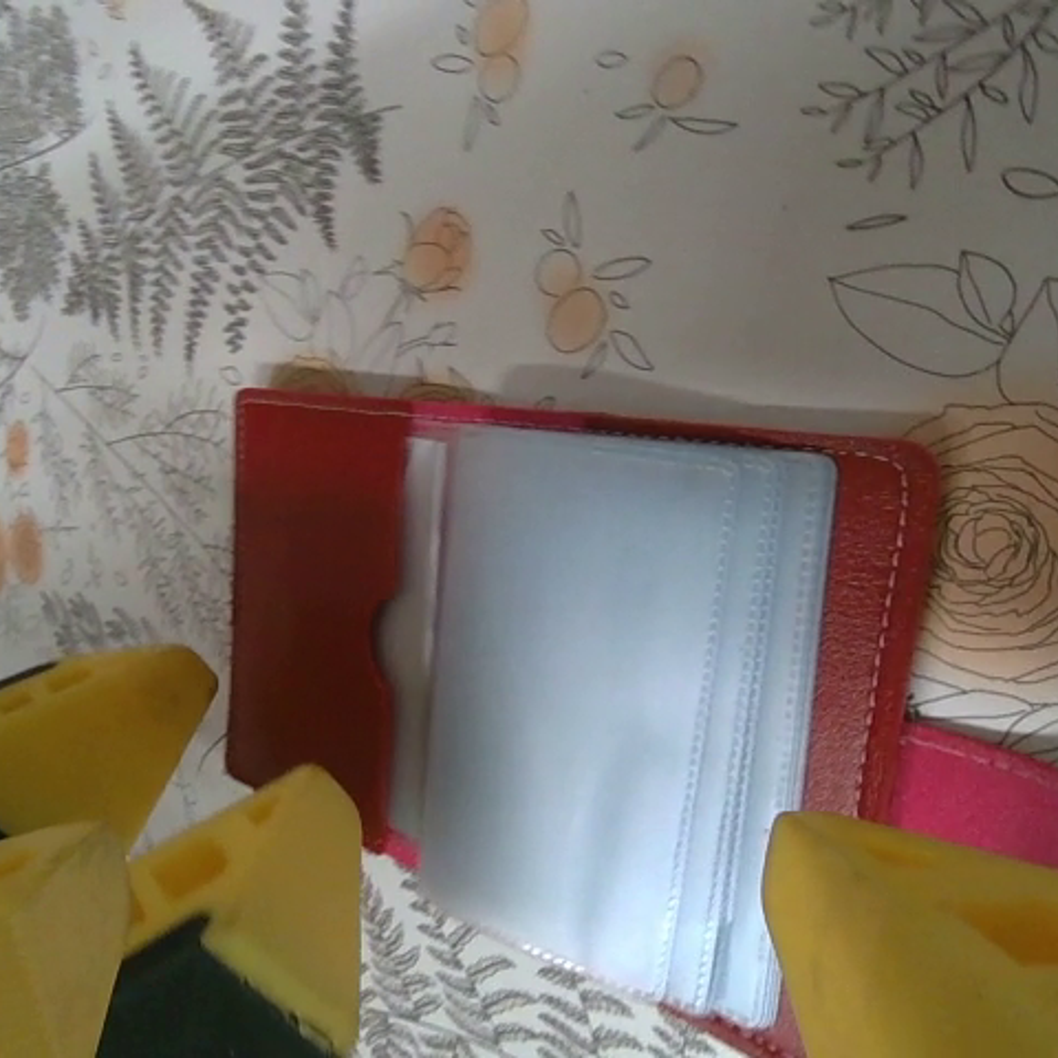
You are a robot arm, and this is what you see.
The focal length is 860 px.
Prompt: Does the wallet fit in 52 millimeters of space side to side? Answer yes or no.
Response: No.

